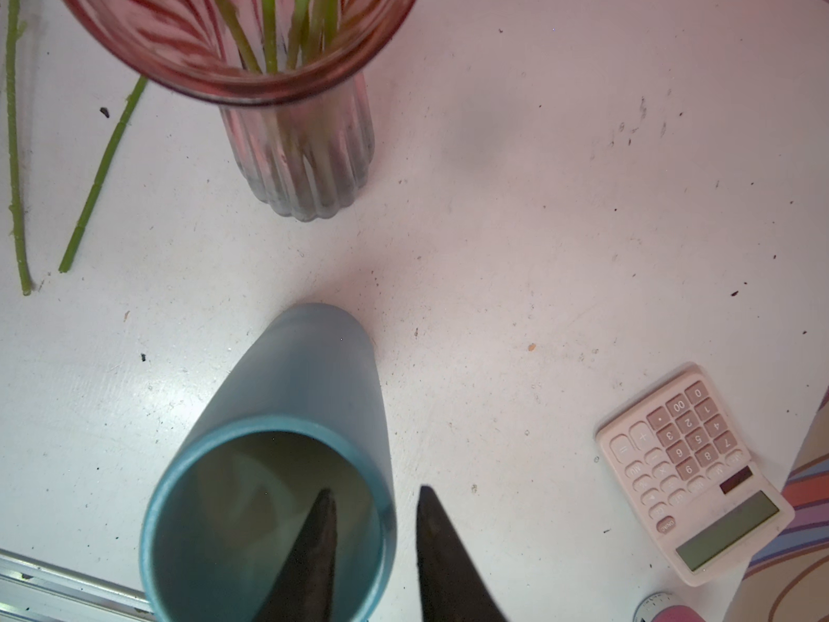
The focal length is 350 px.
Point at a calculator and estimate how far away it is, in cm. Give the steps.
Location: (706, 502)
Opposite edges: (636, 515), (745, 446)
Size in pixels = sqrt((745 - 636)**2 + (515 - 446)**2) = 129 px
True size ~ 12.1 cm
Distance from the camera = focal length * true size / size in pixels = 350 * 12.1 / 129 = 32.8 cm
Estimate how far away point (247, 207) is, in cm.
29.5
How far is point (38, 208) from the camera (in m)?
0.28
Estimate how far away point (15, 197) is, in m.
0.28
